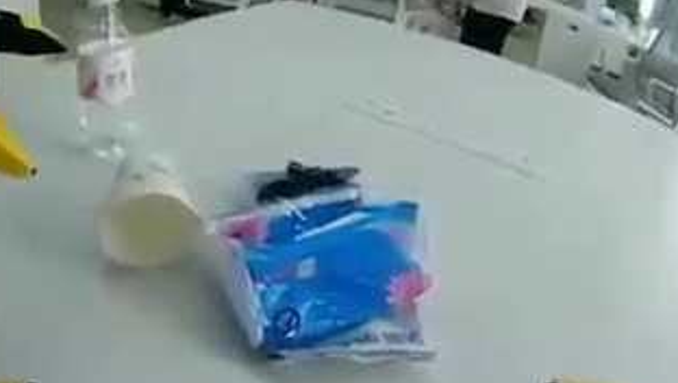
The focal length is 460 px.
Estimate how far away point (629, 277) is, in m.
0.37
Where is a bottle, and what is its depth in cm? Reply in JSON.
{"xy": [103, 46], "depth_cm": 38.9}
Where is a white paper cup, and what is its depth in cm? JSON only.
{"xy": [146, 227], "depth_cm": 31.4}
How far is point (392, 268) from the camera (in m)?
0.30
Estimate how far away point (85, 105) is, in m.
0.42
